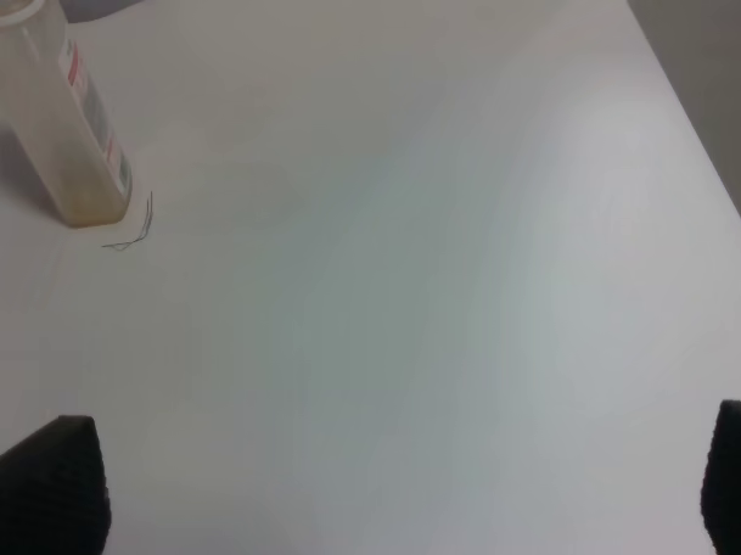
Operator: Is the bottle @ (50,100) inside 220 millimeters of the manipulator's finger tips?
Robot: no
